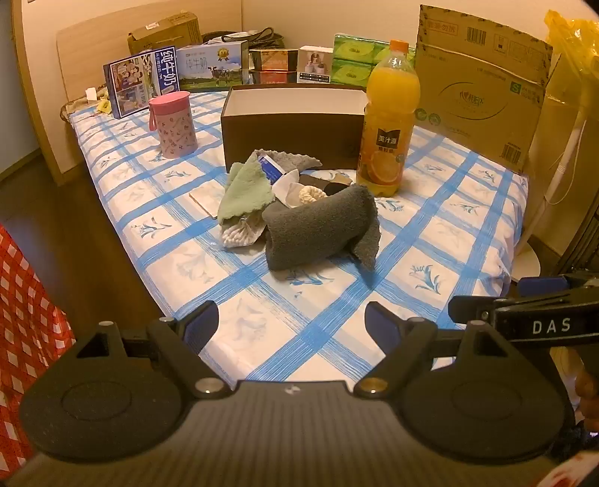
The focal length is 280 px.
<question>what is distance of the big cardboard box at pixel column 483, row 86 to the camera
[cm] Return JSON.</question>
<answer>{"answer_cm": 54.3}</answer>
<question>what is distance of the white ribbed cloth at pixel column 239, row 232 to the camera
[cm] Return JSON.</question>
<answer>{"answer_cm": 36.6}</answer>
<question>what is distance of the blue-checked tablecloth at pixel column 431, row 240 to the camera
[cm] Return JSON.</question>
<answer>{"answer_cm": 40.4}</answer>
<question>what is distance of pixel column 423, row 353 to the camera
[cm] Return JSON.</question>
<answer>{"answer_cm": 7.2}</answer>
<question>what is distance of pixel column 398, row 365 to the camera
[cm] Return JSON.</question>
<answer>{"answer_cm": 6.6}</answer>
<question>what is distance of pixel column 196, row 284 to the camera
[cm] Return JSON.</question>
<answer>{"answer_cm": 33.4}</answer>
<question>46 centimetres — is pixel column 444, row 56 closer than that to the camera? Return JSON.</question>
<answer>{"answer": false}</answer>
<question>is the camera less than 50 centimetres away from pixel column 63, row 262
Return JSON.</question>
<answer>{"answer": false}</answer>
